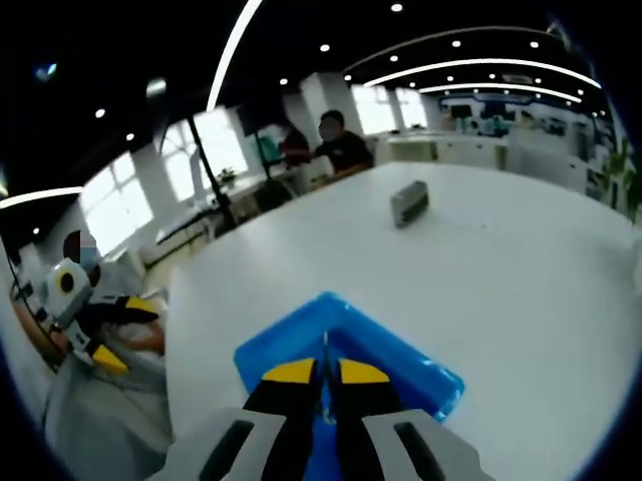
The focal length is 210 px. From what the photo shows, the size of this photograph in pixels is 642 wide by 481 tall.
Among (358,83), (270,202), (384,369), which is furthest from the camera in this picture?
(358,83)

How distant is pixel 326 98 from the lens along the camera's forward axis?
2.963m

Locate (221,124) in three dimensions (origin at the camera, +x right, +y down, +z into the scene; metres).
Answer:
(-2.040, -2.589, 3.259)

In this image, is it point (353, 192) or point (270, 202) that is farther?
point (270, 202)

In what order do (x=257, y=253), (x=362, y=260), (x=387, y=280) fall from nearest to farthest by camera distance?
(x=387, y=280)
(x=362, y=260)
(x=257, y=253)

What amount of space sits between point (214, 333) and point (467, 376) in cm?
34.1

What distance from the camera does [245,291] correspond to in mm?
365

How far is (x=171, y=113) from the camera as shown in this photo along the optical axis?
1.464 ft

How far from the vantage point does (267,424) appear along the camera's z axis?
4.6cm

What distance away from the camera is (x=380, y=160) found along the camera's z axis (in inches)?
116.43

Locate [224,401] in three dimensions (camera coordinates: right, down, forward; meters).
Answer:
(-0.114, 0.167, 0.181)

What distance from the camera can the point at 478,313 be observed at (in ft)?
0.638

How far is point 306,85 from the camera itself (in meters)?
3.052

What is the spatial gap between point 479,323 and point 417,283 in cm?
10.7

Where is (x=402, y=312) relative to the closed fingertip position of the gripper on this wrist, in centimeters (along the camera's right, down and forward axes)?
(9.1, 0.7, 11.3)

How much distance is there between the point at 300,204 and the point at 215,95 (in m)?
3.468

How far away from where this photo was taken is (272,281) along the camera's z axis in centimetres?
37.1

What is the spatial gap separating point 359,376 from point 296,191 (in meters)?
2.447

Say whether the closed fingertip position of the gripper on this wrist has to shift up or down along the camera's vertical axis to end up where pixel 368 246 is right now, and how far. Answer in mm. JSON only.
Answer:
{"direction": "up", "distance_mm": 79}

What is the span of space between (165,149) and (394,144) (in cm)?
411.0

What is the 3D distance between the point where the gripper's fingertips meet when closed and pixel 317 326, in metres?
0.102

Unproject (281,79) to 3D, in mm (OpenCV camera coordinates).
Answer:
(-853, -3501, 3085)

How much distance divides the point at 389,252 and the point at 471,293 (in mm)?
161

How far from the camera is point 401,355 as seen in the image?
147mm

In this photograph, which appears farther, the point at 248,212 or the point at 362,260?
the point at 248,212

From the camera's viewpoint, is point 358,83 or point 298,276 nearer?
point 298,276

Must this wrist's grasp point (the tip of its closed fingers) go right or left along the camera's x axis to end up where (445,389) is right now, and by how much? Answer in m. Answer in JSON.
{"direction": "right", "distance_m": 0.081}
